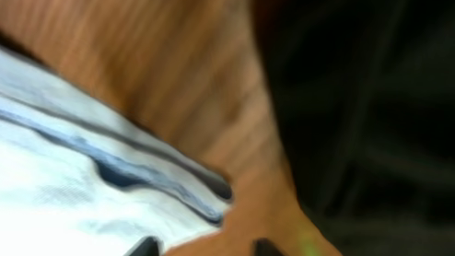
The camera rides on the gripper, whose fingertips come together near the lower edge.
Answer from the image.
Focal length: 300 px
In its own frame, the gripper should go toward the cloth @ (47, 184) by 6.6 cm left and 0.4 cm up.
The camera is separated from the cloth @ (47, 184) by 12.3 cm.
